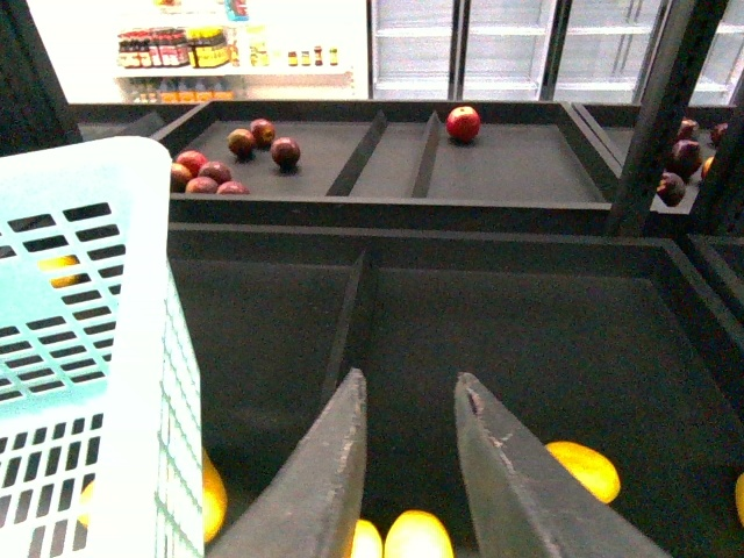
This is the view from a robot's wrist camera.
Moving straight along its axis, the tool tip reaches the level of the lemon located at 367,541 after 18.6 cm.
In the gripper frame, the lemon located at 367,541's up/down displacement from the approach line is 36.9 cm down.
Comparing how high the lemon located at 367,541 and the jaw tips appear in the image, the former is lower.
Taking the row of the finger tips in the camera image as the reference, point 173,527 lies below it.
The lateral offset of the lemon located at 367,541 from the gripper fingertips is 1.3 cm left.
